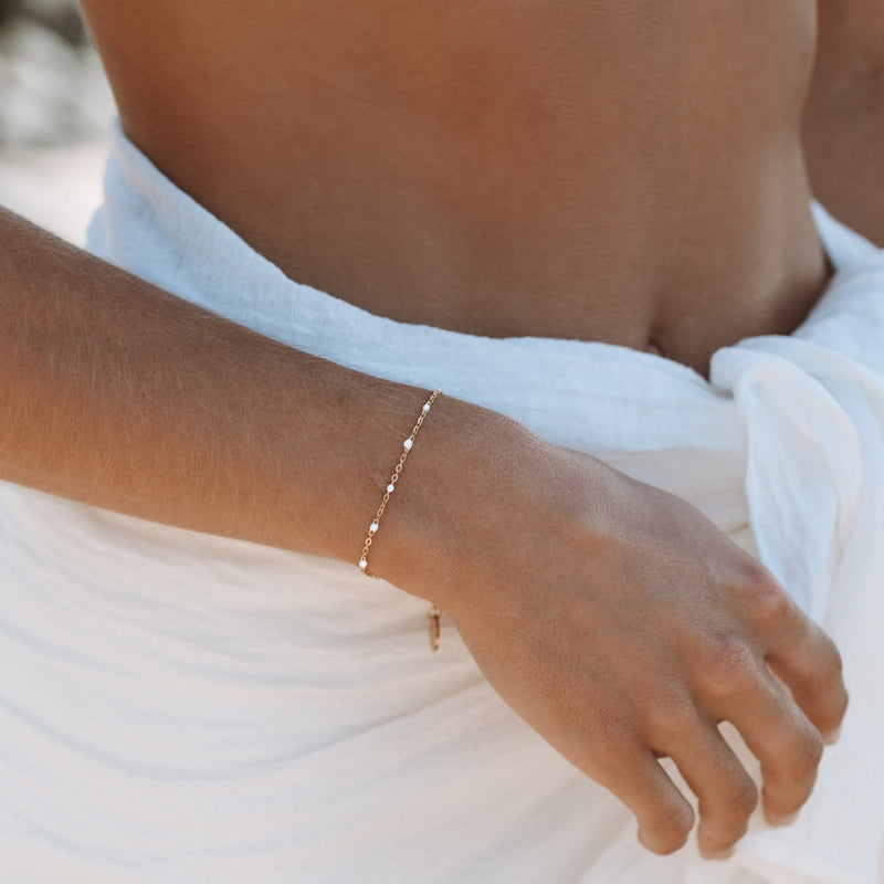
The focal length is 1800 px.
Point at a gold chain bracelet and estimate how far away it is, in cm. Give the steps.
Position in the image: (383, 505)
Edges: (432, 649), (434, 390)
Span in pixels = sqrt((434 - 432)**2 + (649 - 390)**2) = 259 px
True span ~ 7.2 cm
Distance from the camera = focal length * true span / span in pixels = 1800 * 7.2 / 259 = 50.0 cm
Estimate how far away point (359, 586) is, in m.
0.51
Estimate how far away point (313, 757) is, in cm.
49.9
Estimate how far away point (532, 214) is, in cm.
55.0
